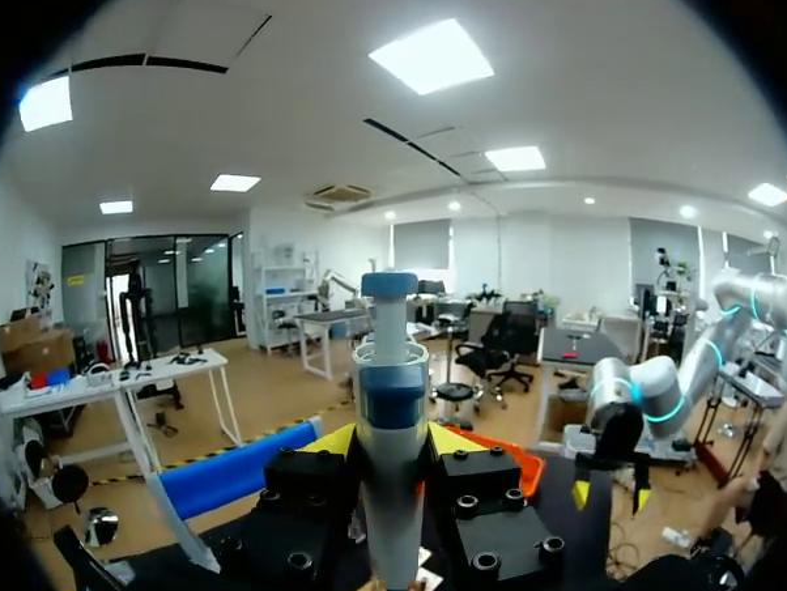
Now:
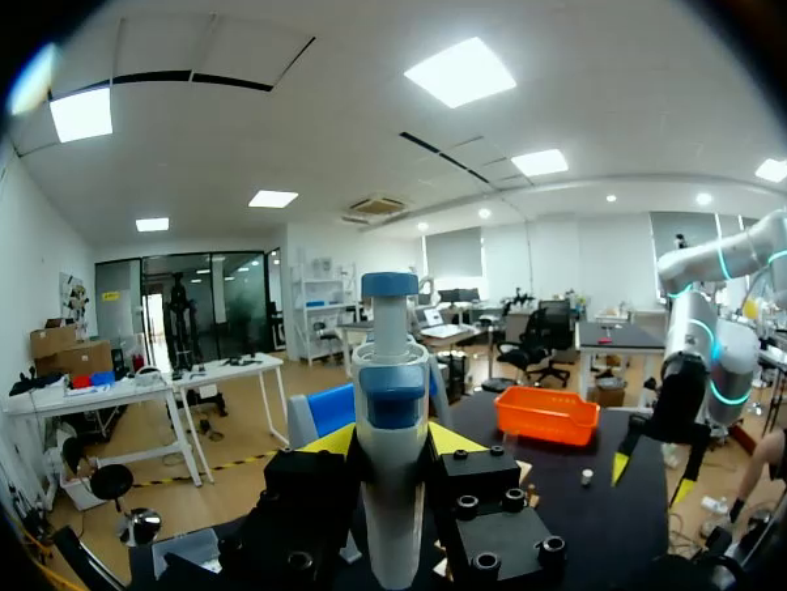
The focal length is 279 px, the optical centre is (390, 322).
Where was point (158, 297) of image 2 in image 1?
[124, 278]
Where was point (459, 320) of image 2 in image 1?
[422, 314]
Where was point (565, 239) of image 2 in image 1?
[537, 238]
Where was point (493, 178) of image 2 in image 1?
[464, 171]
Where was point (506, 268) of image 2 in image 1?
[474, 262]
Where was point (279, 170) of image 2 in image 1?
[239, 155]
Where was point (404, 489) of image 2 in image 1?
on the gripper
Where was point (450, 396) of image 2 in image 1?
hidden
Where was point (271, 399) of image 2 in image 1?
[221, 396]
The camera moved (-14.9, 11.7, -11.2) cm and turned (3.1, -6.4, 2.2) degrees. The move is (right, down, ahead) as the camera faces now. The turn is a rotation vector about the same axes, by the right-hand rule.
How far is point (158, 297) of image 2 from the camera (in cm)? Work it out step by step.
Match in image 1: (124, 278)
Lens distortion: too large to triangulate
Estimated depth ≈ 401.4 cm
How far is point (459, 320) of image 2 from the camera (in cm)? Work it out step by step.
Match in image 1: (422, 314)
Lens distortion: small
Corrected for the turn = (422, 314) rotated by (-3.1, 6.4, -2.2) degrees = (454, 327)
Parallax in y = 327 − 320 = 7 px, too small to triangulate
Estimated depth ≈ 548.2 cm
